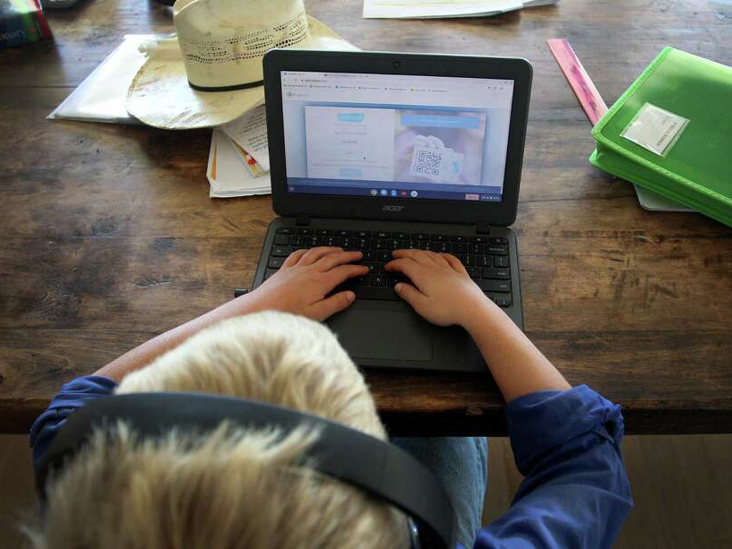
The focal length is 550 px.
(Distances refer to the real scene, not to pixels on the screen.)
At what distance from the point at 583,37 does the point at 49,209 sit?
1055 mm

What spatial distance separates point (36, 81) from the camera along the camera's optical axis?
1081 millimetres

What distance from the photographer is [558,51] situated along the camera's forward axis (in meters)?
1.09

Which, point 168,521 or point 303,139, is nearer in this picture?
point 168,521

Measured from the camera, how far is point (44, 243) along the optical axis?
0.80 metres

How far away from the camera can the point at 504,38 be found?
1.13m

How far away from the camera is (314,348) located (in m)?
0.37

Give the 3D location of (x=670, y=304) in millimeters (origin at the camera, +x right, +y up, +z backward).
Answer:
(391, -39, -702)

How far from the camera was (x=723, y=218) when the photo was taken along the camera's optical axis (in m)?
0.77

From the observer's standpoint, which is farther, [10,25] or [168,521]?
[10,25]

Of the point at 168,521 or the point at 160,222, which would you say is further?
the point at 160,222

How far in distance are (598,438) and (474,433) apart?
0.47ft

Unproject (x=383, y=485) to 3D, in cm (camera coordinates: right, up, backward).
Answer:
(1, -12, -31)

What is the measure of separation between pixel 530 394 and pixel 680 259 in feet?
1.11

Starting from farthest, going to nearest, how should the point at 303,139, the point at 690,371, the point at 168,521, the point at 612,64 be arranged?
the point at 612,64 → the point at 303,139 → the point at 690,371 → the point at 168,521

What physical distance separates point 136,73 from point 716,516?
1.47m

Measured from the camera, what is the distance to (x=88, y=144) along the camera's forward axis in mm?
949

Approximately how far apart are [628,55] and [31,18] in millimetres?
1216

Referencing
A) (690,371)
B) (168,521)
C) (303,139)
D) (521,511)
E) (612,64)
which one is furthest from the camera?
(612,64)

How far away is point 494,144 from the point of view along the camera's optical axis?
0.73 m

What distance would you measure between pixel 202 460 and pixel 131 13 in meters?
1.28

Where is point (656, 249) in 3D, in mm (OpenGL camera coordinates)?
(406, 35, -765)

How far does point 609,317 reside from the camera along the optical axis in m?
0.69
